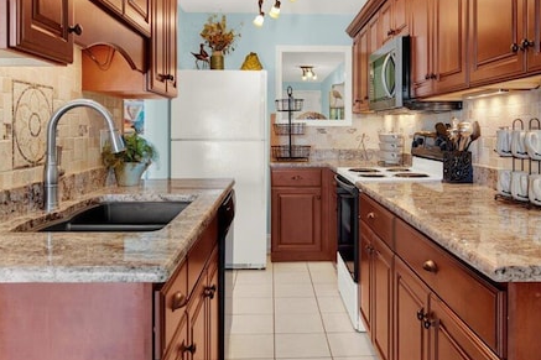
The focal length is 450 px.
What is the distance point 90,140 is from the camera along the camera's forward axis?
2.31 m

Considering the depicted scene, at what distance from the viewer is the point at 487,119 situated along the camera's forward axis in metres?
2.42

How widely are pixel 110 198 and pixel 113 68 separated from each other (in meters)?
0.64

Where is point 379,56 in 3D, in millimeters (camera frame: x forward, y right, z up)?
(3128, 782, 888)

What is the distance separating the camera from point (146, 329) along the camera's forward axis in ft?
3.27

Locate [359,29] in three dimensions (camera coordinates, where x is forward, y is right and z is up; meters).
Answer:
(4.03, 0.83, 1.40)

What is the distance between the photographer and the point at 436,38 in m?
2.31

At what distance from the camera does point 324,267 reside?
4.01 m

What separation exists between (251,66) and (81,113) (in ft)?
7.25

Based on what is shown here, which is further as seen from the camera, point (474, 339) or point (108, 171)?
point (108, 171)

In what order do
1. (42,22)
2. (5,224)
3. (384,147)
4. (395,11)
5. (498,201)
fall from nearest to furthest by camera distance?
(42,22) → (5,224) → (498,201) → (395,11) → (384,147)

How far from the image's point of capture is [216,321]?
2042mm

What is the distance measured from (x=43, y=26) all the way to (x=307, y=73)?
12.3ft

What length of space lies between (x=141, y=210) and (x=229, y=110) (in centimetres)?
197

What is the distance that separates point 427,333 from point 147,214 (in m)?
1.27

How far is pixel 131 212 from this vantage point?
2104 millimetres

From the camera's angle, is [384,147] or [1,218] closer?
[1,218]

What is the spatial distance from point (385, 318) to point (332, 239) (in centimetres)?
201

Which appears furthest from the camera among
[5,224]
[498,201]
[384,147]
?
[384,147]

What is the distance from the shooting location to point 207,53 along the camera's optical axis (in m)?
4.41

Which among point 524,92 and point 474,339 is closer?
point 474,339

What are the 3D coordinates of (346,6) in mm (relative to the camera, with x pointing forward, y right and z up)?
(4283, 746, 1709)

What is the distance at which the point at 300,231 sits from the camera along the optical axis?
4134mm
